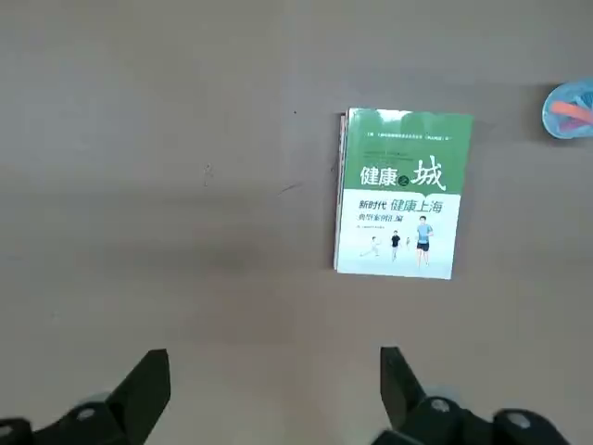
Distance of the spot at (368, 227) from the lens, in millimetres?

529

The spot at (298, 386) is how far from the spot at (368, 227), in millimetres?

307

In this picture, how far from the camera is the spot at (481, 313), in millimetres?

597

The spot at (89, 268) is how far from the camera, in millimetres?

580

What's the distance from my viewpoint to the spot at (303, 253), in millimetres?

577

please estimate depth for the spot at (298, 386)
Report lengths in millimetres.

619

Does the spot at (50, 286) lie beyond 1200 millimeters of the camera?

no

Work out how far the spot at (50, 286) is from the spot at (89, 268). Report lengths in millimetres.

74

